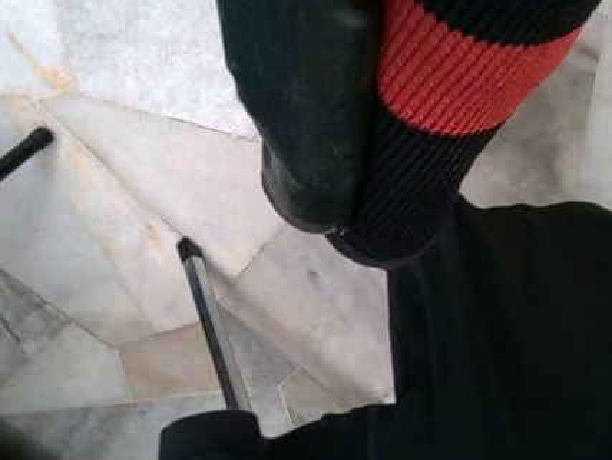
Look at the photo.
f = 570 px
The spot at pixel <308, 298> is at a depth of 32.0 inches.
Judging by eye, the spot at pixel <542, 68> is 2.7 inches from the camera.
The spot at pixel <35, 406> has a depth from the camera of 37.9 inches.
